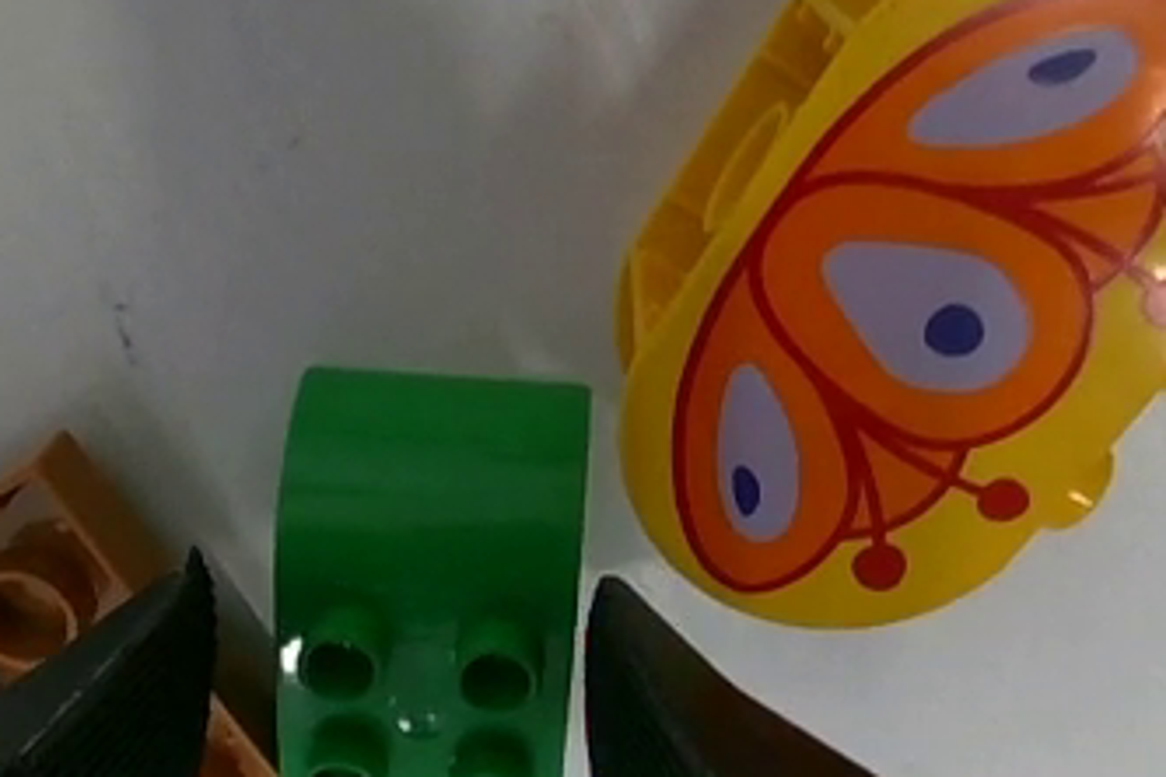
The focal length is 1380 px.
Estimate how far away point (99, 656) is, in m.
0.117
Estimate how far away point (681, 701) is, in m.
0.107
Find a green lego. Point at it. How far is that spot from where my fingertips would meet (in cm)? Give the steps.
Where the fingertips would meet: at (392, 602), depth ~ 14.9 cm
Green lego: at (432, 491), depth ~ 14.2 cm
Forward = object depth - fingertip depth = 14.2 - 14.9 = -0.7 cm
Right of the fingertips ~ 0.4 cm
Down from the fingertips ~ -1.2 cm
Distance = sqrt(forward**2 + right**2 + down**2) = sqrt((-0.7)**2 + 0.4**2 + (-1.2)**2) = 1.4 cm
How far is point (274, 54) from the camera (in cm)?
13.6
